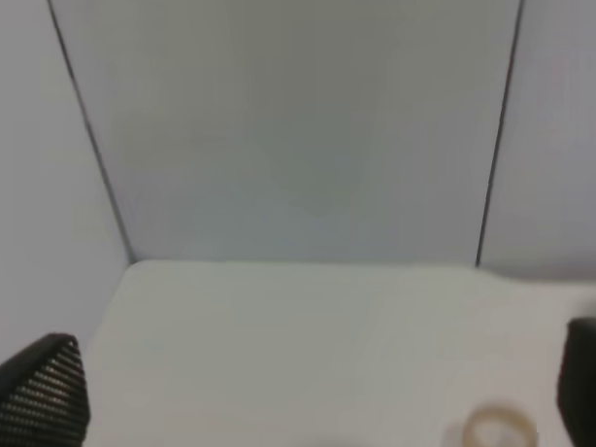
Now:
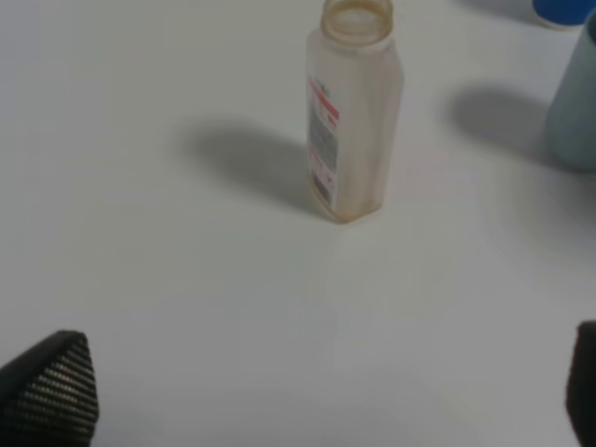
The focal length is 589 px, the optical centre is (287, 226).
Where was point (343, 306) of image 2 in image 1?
out of view
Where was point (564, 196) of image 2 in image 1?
out of view
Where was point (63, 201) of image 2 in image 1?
out of view
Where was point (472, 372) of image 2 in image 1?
out of view
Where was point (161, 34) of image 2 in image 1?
[279, 337]
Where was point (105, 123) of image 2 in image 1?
[215, 442]
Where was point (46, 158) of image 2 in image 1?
out of view
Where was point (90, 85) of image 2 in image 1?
[207, 392]
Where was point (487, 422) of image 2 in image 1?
out of view
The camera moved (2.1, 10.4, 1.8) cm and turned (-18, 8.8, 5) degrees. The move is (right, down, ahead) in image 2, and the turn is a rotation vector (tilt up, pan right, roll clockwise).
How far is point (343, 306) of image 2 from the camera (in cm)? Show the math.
In image 1: out of view, so can't triangulate
Estimated depth ≈ 35.0 cm
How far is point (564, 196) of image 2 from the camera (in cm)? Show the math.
In image 1: out of view, so can't triangulate
Estimated depth ≈ 40.0 cm
